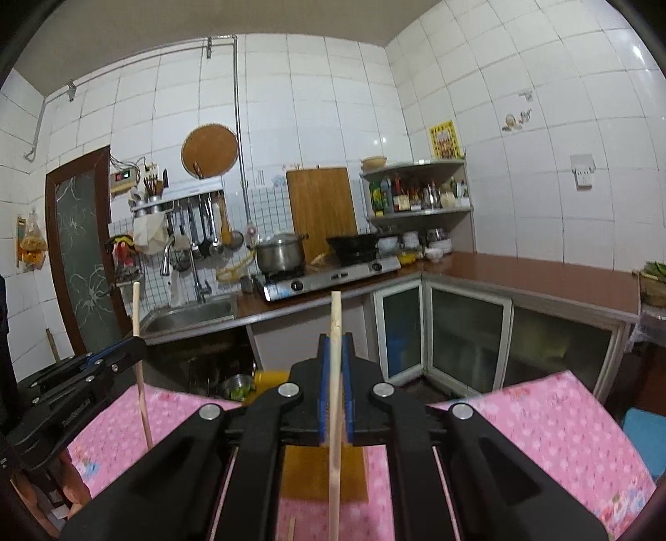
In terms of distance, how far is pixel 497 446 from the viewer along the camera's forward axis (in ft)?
0.15

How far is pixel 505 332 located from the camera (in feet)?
2.82

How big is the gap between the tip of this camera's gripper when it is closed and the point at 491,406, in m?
0.39

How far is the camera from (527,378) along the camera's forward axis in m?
0.80

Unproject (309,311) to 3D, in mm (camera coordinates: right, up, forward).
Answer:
(-111, -171, 1154)

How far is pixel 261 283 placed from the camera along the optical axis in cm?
118.1

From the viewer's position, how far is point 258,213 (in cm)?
150.1

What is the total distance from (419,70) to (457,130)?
0.66 metres

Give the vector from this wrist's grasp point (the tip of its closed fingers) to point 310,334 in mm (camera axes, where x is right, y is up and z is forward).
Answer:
(-111, -246, 1041)

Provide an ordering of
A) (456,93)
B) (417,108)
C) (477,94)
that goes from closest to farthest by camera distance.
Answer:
(477,94) < (456,93) < (417,108)

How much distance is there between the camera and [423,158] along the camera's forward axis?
1.79 metres

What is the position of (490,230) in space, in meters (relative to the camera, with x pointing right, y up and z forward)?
(1.007, 0.280, 1.418)

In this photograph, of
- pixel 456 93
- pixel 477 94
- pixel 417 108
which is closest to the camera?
pixel 477 94

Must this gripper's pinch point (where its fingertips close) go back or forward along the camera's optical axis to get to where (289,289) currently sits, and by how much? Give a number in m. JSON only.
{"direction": "forward", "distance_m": 0.983}

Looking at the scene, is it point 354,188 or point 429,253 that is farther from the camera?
point 354,188

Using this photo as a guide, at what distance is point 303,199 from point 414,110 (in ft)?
3.96

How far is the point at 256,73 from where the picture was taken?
1.34 meters

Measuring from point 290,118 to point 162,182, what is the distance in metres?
0.93

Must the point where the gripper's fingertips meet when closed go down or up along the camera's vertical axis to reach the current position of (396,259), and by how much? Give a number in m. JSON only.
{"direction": "up", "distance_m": 0.115}

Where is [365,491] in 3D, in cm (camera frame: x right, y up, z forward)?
(3.6, -25.3, 21.6)

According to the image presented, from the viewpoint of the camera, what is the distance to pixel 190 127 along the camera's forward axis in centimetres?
124.2

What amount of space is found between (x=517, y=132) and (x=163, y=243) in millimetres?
2099

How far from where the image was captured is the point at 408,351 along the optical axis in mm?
1378

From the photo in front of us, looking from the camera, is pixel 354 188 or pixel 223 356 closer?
pixel 223 356

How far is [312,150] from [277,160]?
253 mm

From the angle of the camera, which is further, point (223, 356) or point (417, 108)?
point (417, 108)

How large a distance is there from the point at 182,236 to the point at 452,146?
179.8 cm
